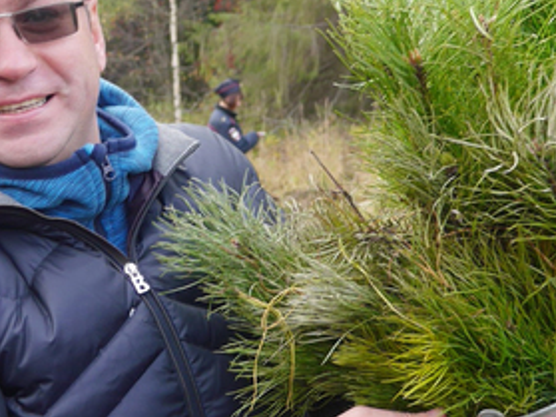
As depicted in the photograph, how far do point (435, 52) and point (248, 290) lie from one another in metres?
0.49

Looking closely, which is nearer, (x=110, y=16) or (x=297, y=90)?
(x=297, y=90)

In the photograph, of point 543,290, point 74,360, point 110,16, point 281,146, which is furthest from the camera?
point 110,16

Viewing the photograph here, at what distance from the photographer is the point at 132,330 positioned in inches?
57.7

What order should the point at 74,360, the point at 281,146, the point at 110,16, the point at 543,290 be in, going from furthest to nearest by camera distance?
the point at 110,16, the point at 281,146, the point at 74,360, the point at 543,290

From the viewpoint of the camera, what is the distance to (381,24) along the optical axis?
126 cm

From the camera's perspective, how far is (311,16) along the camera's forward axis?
13.4 meters

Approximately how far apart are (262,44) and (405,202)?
501 inches

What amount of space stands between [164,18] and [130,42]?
114 centimetres

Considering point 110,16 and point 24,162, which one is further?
point 110,16

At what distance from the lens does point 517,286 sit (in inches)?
46.8

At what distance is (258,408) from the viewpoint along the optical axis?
154 centimetres

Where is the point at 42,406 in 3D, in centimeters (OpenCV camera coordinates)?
(-38, 32, 139)

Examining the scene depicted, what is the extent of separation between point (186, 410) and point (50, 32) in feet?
2.29

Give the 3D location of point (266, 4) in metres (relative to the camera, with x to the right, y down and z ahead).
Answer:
(-0.20, -3.38, 14.71)

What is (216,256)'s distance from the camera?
1.46 metres

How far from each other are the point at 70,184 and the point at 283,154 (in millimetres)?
10863

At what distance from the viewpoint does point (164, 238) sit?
1.58 meters

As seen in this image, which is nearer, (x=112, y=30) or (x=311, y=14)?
(x=311, y=14)

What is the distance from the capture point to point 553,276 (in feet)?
3.78

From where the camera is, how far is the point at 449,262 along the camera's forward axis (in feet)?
3.96

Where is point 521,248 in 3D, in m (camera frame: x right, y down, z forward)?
(0.33, 0.05, 1.17)

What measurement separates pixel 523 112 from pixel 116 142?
78 cm
